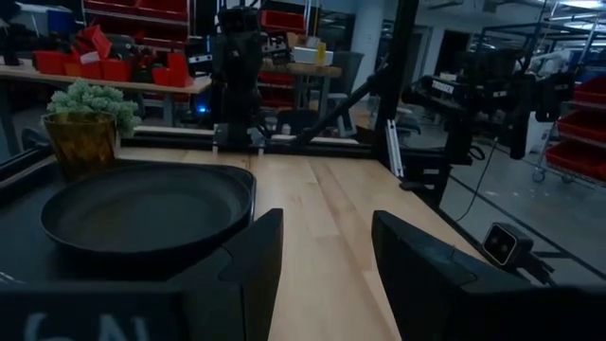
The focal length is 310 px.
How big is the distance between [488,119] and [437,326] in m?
0.827

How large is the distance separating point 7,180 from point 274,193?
41.8cm

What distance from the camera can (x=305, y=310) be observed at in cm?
30.6

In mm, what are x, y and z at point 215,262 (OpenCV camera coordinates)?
(-20, 19, 66)

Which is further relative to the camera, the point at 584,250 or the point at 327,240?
the point at 584,250

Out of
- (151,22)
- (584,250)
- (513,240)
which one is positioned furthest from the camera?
(151,22)

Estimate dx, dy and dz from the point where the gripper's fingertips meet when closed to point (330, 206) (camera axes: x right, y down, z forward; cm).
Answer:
(3.3, 3.8, 41.5)

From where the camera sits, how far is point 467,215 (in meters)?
2.425

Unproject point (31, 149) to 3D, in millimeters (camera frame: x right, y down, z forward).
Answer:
(-510, -45, 565)

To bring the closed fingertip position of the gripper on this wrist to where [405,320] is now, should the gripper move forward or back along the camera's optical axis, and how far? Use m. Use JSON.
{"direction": "back", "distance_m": 0.028}

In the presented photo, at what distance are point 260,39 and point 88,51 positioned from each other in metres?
1.946

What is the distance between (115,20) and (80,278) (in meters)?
4.089

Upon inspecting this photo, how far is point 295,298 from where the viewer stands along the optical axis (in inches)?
12.51

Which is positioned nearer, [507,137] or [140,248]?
[140,248]

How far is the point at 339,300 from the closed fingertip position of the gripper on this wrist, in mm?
245

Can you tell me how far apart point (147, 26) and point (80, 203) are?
379.2cm

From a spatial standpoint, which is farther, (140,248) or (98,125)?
(98,125)

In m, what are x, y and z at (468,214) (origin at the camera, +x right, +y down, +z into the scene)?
(1.306, 0.330, 2.448)

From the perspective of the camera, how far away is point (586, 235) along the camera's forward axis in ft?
7.801

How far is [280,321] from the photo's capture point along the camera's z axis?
28.8 centimetres

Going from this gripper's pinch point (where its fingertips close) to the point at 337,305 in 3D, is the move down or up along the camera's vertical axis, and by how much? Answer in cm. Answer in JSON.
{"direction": "down", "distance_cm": 11.8}

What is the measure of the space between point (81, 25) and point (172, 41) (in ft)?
3.393

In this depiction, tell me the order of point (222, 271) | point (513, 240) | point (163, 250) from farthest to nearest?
point (513, 240), point (163, 250), point (222, 271)

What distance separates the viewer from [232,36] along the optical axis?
515mm

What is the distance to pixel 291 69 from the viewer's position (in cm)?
212.0

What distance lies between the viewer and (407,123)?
9.847ft

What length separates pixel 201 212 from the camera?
1.465 ft
